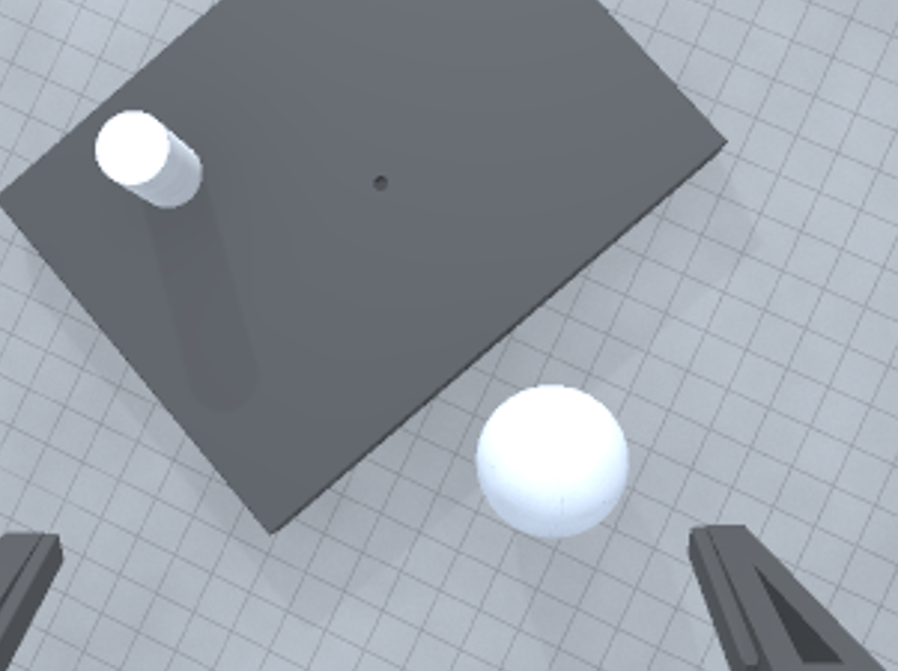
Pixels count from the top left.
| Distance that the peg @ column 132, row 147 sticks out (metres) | 0.03 metres |
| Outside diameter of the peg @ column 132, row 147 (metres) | 0.02 metres |
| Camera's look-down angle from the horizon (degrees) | 84° |
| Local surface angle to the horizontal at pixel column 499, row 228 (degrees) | 0° |
